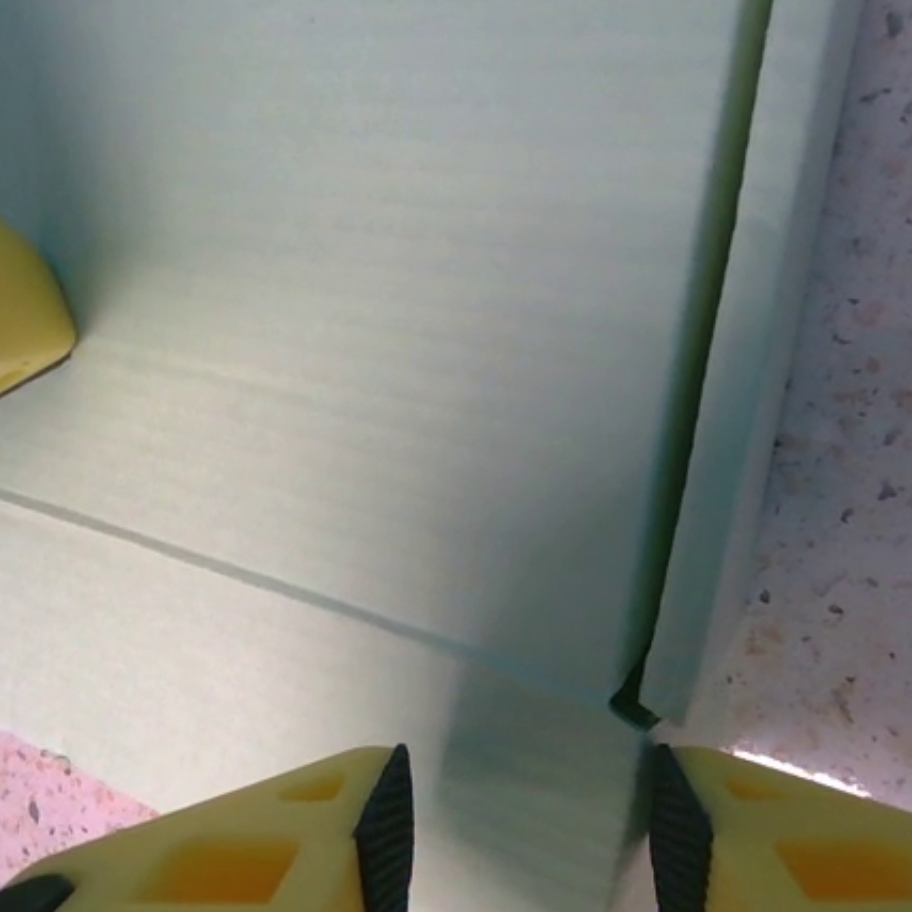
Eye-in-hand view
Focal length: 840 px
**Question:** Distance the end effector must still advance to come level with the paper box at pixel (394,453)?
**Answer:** 2.2cm.

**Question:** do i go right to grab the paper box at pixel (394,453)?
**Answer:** No.

